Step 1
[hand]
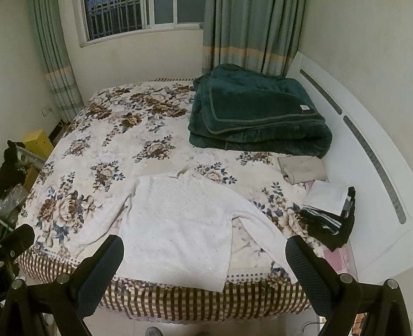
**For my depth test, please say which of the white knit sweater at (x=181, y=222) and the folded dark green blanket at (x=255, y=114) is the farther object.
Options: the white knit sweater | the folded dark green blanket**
the folded dark green blanket

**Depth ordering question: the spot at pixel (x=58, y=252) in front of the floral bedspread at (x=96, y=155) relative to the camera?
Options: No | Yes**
Yes

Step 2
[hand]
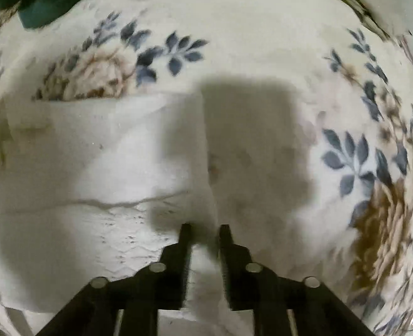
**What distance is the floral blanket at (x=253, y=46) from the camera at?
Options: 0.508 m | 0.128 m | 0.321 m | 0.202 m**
0.202 m

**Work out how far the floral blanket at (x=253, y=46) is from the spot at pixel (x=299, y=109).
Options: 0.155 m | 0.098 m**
0.098 m

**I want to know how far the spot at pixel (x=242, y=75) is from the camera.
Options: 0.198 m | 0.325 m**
0.198 m

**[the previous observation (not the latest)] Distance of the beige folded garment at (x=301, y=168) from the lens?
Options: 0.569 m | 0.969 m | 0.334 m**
0.969 m

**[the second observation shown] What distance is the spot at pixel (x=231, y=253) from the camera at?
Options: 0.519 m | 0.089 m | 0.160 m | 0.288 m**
0.089 m

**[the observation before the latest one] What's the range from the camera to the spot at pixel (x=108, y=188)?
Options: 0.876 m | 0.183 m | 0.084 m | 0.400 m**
0.876 m

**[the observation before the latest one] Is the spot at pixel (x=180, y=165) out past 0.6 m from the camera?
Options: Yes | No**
Yes

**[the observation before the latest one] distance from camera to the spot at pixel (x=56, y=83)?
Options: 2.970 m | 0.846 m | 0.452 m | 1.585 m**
1.585 m

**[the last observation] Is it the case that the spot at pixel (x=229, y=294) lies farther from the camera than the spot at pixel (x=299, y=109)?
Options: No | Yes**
No

